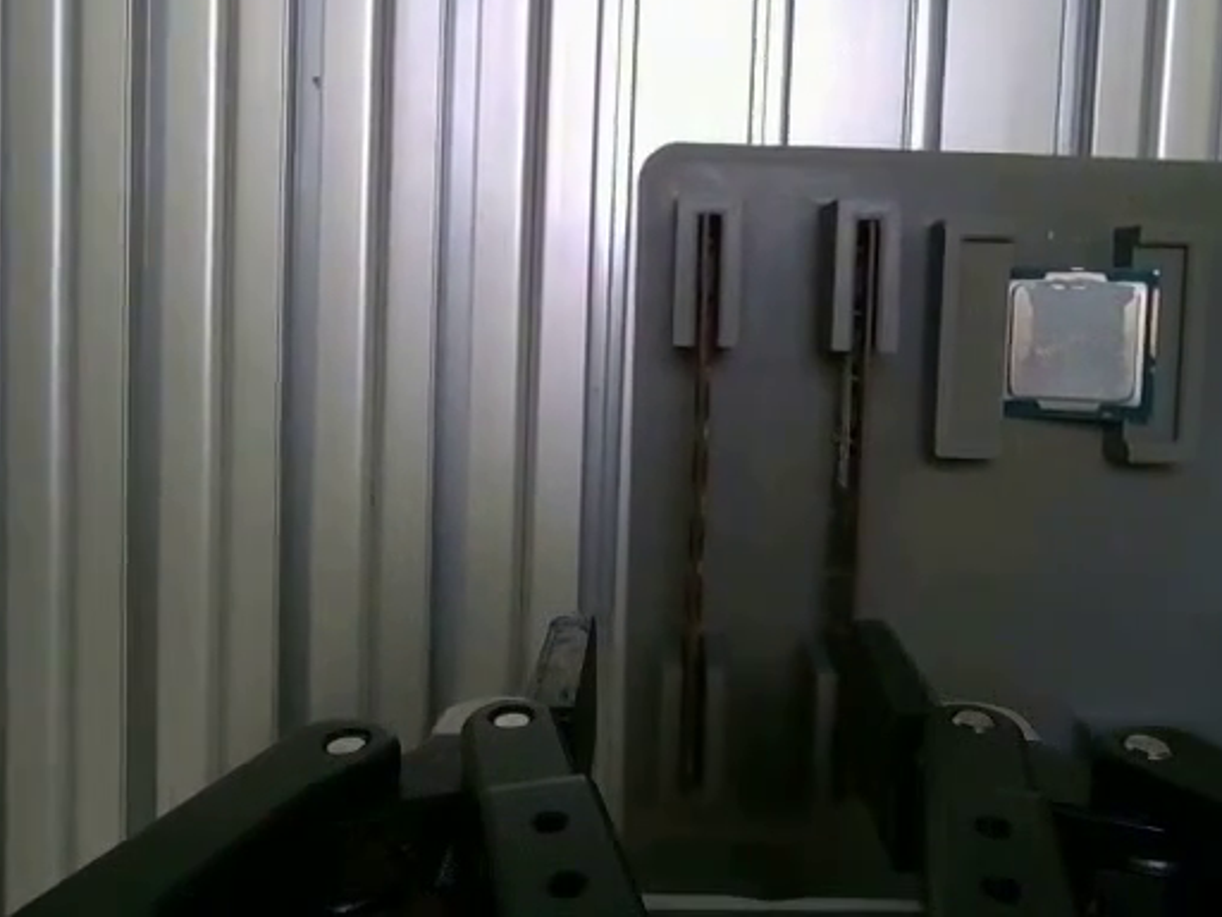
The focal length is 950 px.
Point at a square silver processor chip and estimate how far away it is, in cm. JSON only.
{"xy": [1077, 325], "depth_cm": 22.5}
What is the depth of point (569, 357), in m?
0.240
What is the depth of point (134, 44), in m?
0.237
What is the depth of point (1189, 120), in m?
0.237
